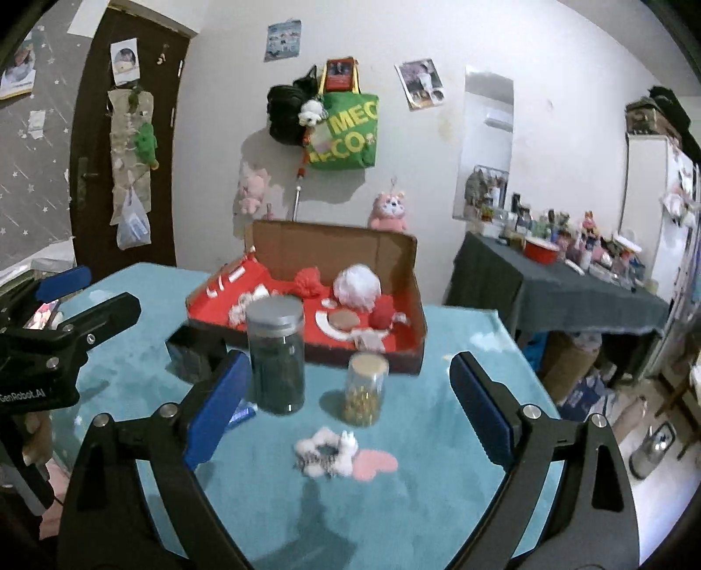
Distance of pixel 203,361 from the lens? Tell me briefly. 26.2 centimetres or so.
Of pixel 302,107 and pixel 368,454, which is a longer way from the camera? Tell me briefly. Pixel 302,107, by depth.
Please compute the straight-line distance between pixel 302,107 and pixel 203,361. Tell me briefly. Best guess: 114.0 centimetres.
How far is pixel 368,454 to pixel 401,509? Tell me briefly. It's about 7.1 centimetres.
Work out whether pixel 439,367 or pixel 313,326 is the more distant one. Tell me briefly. That would be pixel 313,326.
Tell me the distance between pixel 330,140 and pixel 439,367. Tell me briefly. Best guess: 105.7 centimetres.
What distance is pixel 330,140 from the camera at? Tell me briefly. Pixel 330,140 sits about 108.9 centimetres away.
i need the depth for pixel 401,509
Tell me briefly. Roughly 17.2 centimetres from the viewpoint.
